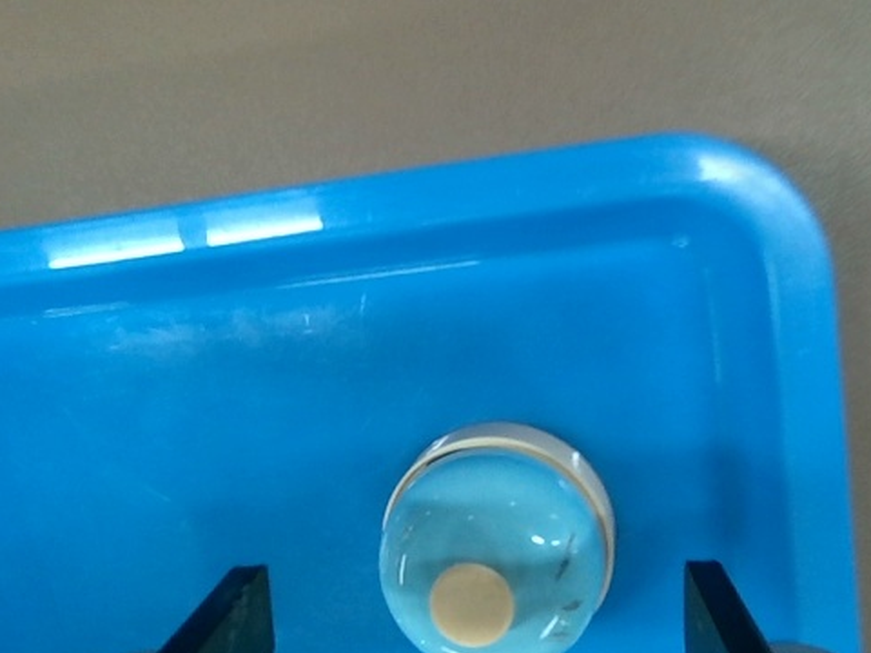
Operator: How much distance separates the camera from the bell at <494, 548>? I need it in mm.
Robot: I'd estimate 167 millimetres.
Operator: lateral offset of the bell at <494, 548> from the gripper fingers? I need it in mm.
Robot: Roughly 4 millimetres to the right.
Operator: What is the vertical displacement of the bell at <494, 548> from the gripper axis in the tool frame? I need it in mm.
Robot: 5 millimetres up relative to the gripper axis.
